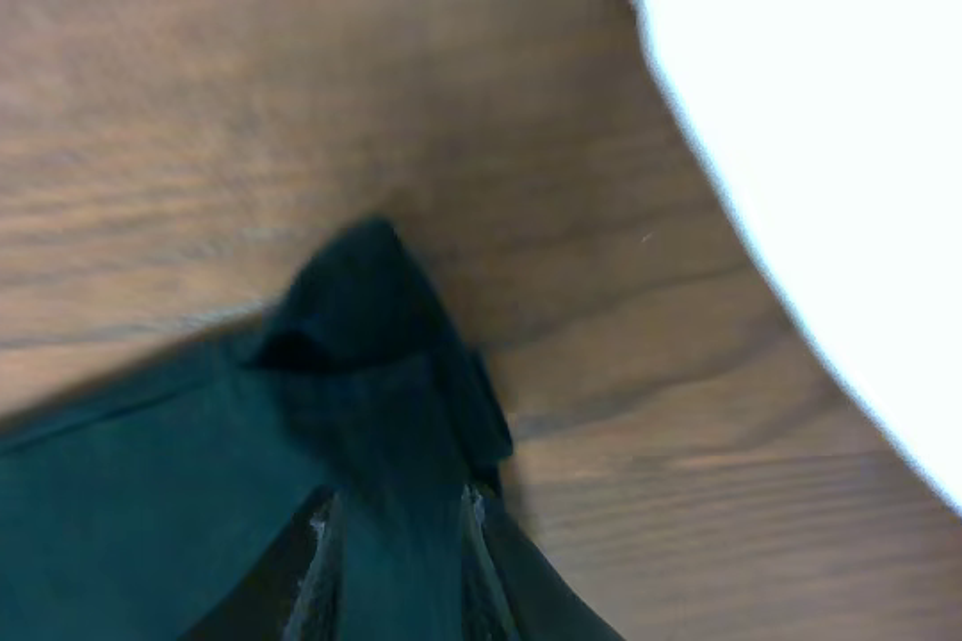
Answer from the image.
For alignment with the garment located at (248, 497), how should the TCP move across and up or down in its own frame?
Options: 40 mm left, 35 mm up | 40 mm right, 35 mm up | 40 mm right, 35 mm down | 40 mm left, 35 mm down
40 mm left, 35 mm down
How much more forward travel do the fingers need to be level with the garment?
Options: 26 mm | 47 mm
47 mm
